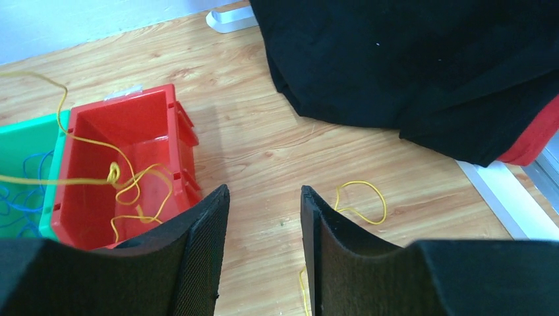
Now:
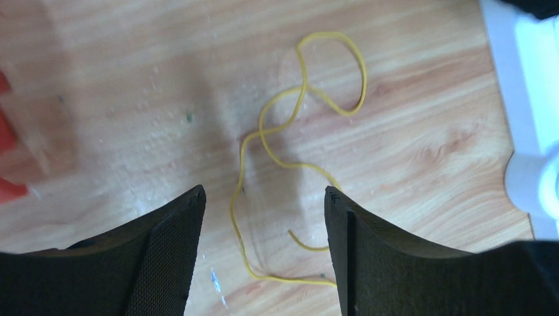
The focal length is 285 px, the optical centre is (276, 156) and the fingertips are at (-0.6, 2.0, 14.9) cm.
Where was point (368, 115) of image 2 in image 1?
[390, 227]
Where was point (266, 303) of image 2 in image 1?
out of view
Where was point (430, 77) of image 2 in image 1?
[433, 204]
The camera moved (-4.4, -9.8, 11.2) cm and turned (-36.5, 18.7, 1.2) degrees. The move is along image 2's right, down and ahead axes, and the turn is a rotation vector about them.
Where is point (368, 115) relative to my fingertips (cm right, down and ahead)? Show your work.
Match in image 1: (390, 227)
Lens distortion: small
With the camera's turn undone = (390, 227) rotated by (36.5, -18.7, -1.2) degrees = (291, 36)
Disparity in y = 36 - 115 = -79 px
Pixels from centre = 36 - 156 = -120 px
Depth = (focal length * move down - pixels from centre * move ahead) / disparity = (285 * (-9.8) - (-120) * 11.2) / (-79) = (-2793 - (-1344)) / (-79) = -1449 / (-79) = 18.3 cm
Right of the camera = (x - centre x) * depth / focal length = (368 - 276) * 18.3 / 285 = 5.9 cm
Down from the camera = (y - centre y) * depth / focal length = (115 - 156) * 18.3 / 285 = -2.6 cm
Offset = (right, down, depth) - fingertips = (5.9, -2.6, 18.3) - (-0.6, 2.0, 14.9) = (6.5, -4.6, 3.4) cm
Between the fingers? no
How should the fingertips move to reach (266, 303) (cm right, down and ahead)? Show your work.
Match in image 1: out of view, so can't triangulate
Depth ~ 18.8 cm
Right of the camera = (x - centre x) * depth / focal length = (266 - 276) * 18.8 / 285 = -0.7 cm
Down from the camera = (y - centre y) * depth / focal length = (303 - 156) * 18.8 / 285 = 9.7 cm
Offset = (right, down, depth) - fingertips = (-0.7, 9.7, 18.8) - (-0.6, 2.0, 14.9) = (-0.1, 7.7, 3.9) cm
Between the fingers? no
